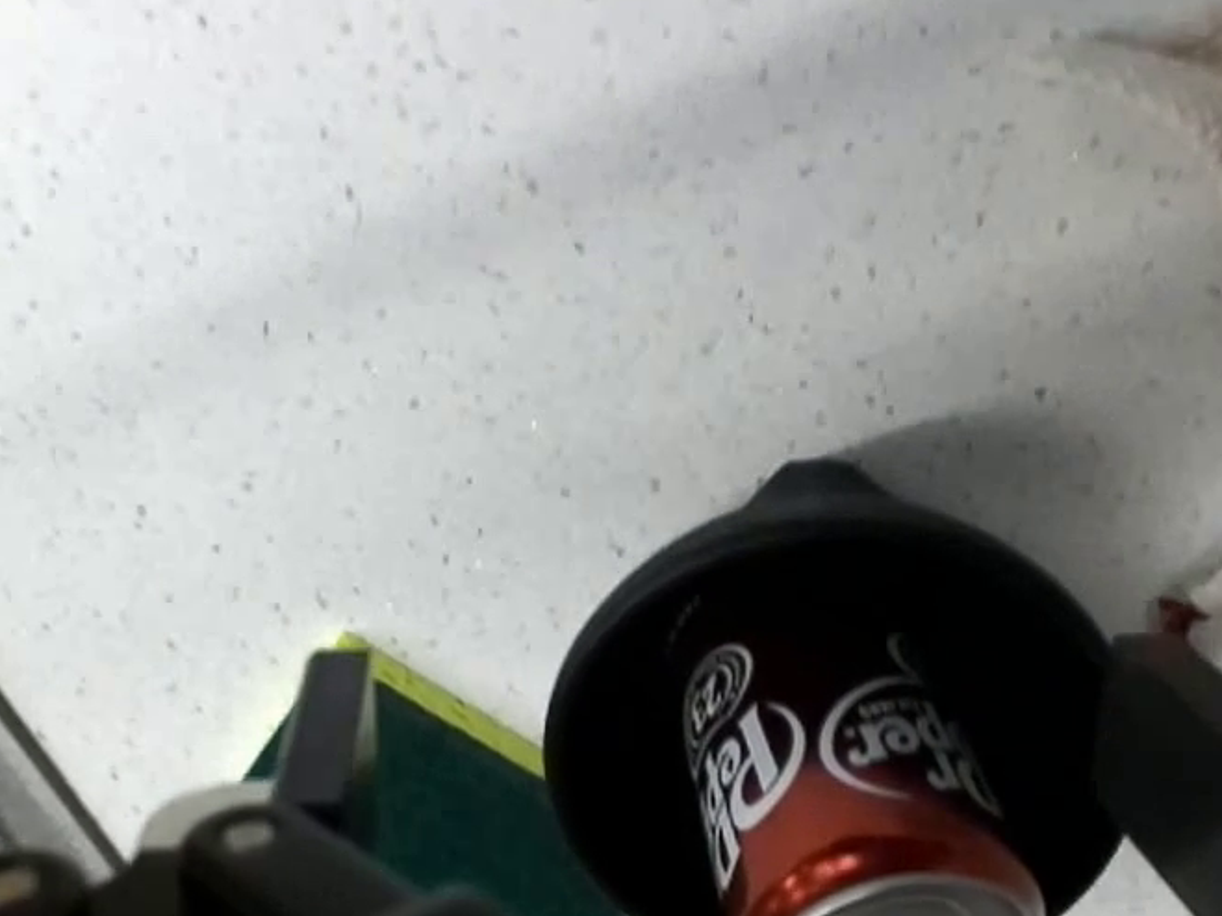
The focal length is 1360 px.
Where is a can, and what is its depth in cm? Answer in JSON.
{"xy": [879, 894], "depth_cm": 22.3}
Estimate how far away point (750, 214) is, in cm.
29.0
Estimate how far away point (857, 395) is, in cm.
30.5
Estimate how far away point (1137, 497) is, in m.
0.306
